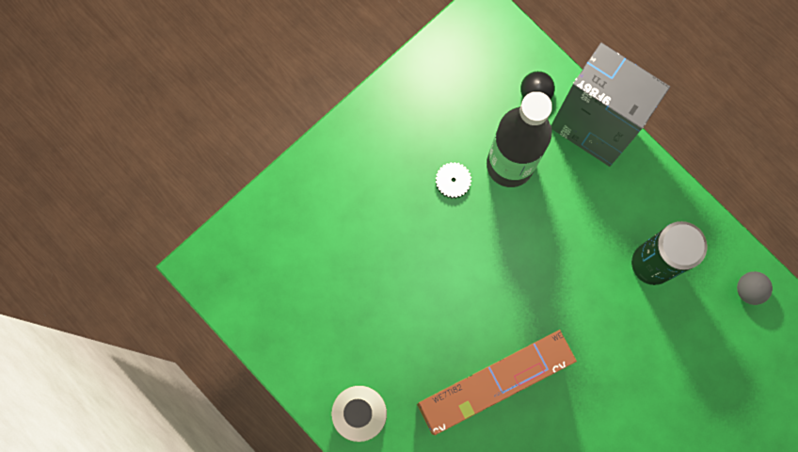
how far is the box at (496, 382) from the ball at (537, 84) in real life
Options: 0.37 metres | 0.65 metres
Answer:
0.37 metres
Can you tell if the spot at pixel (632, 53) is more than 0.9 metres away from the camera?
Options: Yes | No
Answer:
Yes
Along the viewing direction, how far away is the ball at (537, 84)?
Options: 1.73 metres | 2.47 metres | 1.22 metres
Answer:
1.22 metres
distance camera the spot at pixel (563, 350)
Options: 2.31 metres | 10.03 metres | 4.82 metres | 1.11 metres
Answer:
1.11 metres
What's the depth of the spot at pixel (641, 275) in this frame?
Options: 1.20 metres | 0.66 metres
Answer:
1.20 metres
